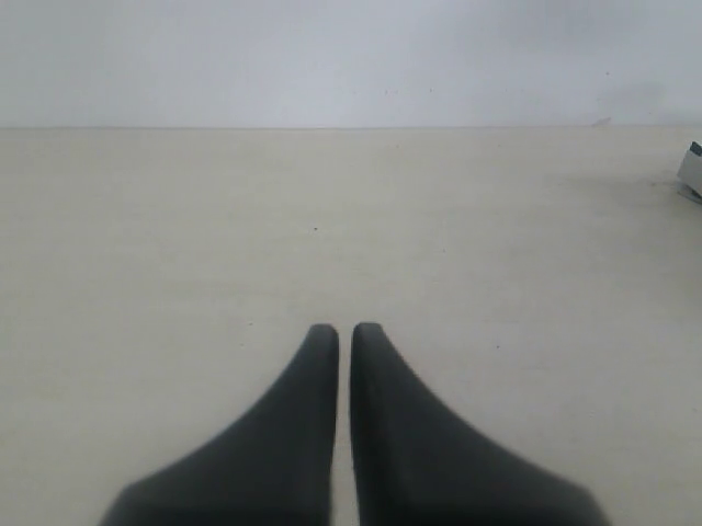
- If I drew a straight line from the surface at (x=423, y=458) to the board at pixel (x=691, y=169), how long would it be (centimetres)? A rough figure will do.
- 60 cm
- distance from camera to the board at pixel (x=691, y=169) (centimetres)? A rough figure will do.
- 55 cm
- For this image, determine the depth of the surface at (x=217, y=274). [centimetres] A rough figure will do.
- 43 cm
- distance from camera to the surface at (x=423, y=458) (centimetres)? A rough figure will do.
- 6 cm
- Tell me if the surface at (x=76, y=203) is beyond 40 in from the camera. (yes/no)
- no
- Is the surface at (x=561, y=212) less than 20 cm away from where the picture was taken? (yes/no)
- no
